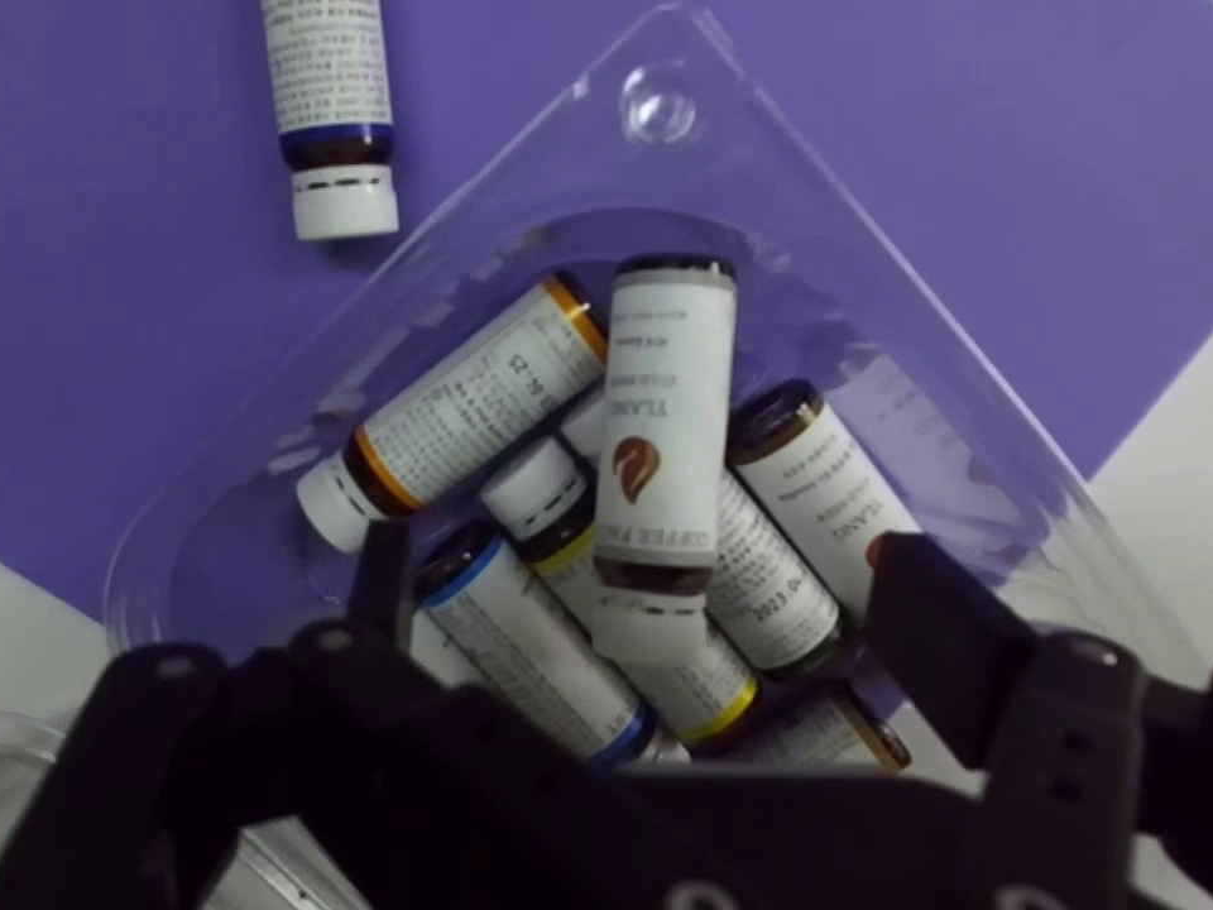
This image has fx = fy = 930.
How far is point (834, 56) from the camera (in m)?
0.198
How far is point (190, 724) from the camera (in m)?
0.099
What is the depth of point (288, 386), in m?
0.220
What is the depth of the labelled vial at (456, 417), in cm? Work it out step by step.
Physical size: about 7.6 cm
Edges: (316, 528), (591, 312)
Size in the image = sqrt((591 - 316)^2 + (528 - 312)^2) = 350 px
Distance = focal length * physical size / size in the image = 930 * 7.6 / 350 = 20.2 cm
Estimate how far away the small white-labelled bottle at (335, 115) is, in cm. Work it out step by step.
Physical size: about 2.3 cm
Edges: (277, 122), (391, 109)
Size in the image = sqrt((391 - 277)^2 + (122 - 109)^2) = 115 px
Distance = focal length * physical size / size in the image = 930 * 2.3 / 115 = 18.6 cm
